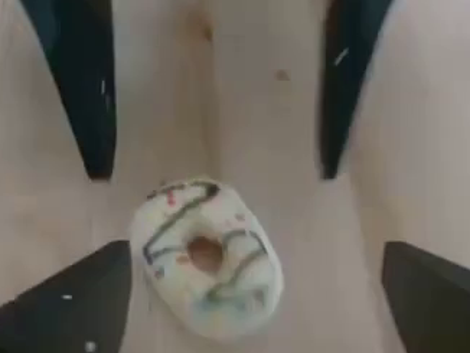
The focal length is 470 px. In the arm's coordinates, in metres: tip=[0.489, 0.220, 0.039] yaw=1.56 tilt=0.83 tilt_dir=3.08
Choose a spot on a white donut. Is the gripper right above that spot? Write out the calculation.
White donut: at (224, 300)
Going straight down, the gripper lands at: (250, 295)
Offset right in the image ≈ -0.007 m
Offset up in the image ≈ -0.002 m
Image right, in the arm's axes = (cos(yaw), sin(yaw)) = (cos(1.56), sin(1.56)) = (0.011, 1.000)
Image up, in the arm's axes = (-sin(yaw), cos(yaw)) = (-1.000, 0.011)
Move = offset right × image right + offset up × image up = -0.007 × (0.011, 1.000) + (-0.002) × (-1.000, 0.011) = (0.002, -0.007) m
Target = tip + move = (0.489, 0.220) + (0.002, -0.007) = (0.491, 0.213) m
Distance to move = √(0.002² + (-0.007)²) = 0.007 m
Lined up (within 0.02 m)? 0.007 < 0.02, so yes
